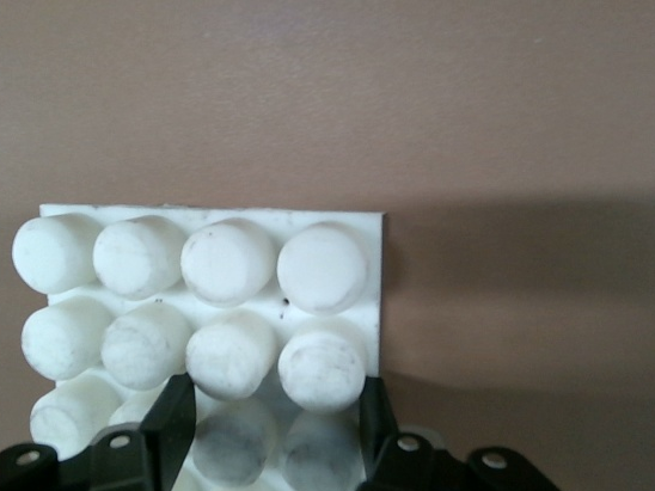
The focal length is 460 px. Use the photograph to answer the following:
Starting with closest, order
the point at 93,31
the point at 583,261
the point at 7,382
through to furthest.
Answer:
1. the point at 583,261
2. the point at 93,31
3. the point at 7,382

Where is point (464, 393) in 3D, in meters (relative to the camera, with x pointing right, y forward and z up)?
(0.045, 0.157, -0.049)

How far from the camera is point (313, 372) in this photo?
0.140 meters

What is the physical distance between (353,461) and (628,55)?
5.65 inches

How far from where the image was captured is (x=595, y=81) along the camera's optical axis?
133 mm

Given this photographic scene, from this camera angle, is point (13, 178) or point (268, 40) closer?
point (268, 40)

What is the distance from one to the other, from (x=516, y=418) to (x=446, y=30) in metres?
0.125

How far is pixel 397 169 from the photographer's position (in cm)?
14.9

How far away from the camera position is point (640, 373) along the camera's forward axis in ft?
0.471

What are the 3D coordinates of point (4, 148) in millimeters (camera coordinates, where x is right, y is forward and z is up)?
(-132, 181, 40)

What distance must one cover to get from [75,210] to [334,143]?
0.313ft

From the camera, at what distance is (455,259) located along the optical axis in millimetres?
150

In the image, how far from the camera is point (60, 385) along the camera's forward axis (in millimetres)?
164

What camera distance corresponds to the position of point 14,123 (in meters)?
0.178

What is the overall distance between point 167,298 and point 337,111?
0.087 meters

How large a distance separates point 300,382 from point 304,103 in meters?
0.090

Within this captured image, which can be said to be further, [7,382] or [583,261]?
[7,382]

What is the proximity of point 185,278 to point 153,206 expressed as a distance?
1.60 inches

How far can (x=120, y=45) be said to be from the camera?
0.535ft

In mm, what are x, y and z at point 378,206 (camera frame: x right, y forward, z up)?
(16, 152, 13)

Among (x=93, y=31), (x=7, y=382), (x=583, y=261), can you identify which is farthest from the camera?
(x=7, y=382)

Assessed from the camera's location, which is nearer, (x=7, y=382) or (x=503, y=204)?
(x=503, y=204)

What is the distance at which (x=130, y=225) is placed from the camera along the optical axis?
0.145 meters
